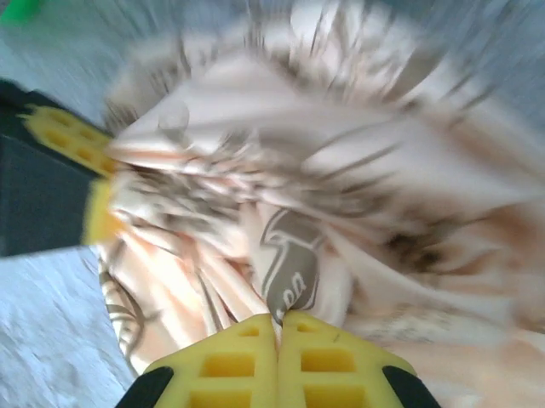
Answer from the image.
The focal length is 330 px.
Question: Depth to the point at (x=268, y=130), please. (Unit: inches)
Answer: 5.2 inches.

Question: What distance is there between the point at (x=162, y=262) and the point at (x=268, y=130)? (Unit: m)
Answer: 0.078 meters.

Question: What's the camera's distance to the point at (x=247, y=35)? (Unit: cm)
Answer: 23.5 centimeters.

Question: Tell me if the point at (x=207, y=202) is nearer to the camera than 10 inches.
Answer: Yes.

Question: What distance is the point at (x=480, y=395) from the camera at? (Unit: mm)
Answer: 156 millimeters.

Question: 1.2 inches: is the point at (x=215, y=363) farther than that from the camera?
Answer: Yes.

